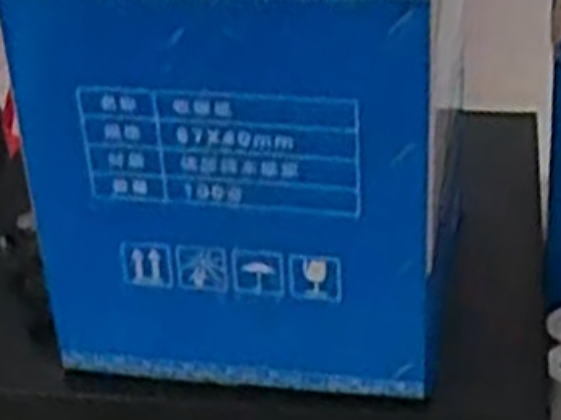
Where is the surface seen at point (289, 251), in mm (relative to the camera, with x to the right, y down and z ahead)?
(4, 20, 574)

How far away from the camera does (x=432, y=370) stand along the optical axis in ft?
1.95

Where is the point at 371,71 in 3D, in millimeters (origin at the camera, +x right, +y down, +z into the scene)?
(38, -58, 501)

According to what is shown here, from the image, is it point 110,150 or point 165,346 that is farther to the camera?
point 165,346

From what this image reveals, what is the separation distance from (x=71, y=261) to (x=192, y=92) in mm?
122

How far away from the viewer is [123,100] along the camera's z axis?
543 mm

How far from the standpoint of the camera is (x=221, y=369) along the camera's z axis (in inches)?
24.30

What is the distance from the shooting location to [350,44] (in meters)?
0.49

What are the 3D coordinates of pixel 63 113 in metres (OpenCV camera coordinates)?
(-0.100, -0.045, 0.553)

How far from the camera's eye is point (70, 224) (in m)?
0.59

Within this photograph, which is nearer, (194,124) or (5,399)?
(194,124)

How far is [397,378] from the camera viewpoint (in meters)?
0.60

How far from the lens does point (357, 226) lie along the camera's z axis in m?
0.56

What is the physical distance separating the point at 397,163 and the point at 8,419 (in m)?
0.26

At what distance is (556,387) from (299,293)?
0.18 m

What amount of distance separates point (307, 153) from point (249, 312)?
0.10 meters

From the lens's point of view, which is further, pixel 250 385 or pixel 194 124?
pixel 250 385

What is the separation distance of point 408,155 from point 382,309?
0.295 feet

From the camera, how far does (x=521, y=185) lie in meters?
0.75

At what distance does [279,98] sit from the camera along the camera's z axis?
1.716 ft

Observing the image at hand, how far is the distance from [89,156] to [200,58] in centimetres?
8.1
